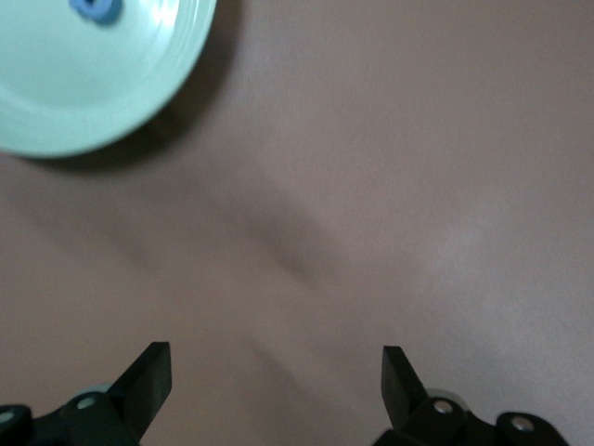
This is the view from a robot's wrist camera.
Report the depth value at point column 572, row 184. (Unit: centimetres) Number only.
21.1
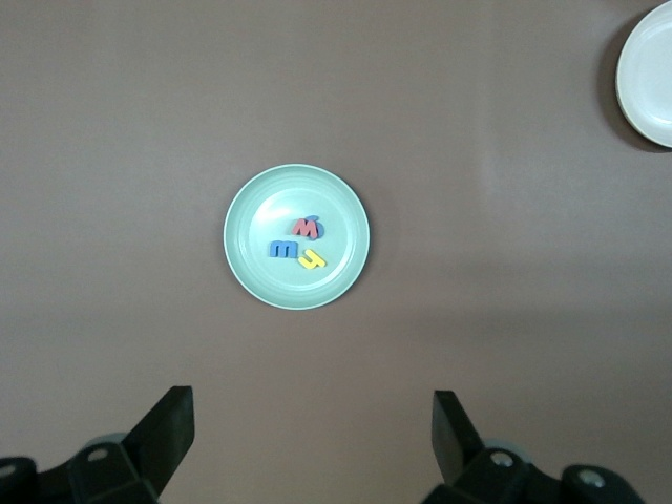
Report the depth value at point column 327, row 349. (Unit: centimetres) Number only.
59.7
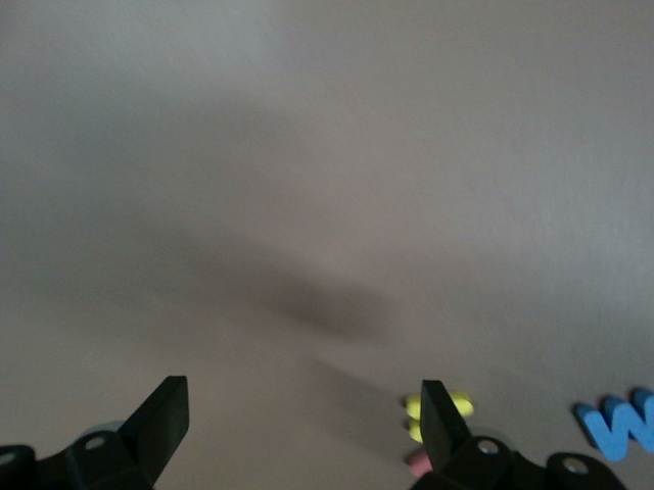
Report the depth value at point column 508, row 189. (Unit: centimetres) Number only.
19.3
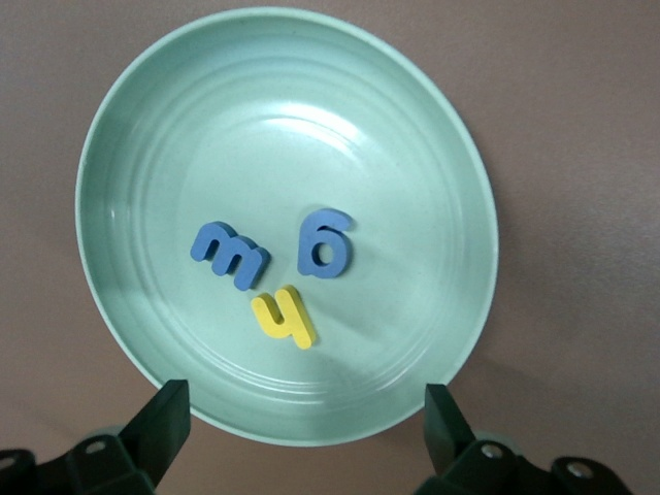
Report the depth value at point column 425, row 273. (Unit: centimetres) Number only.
18.5
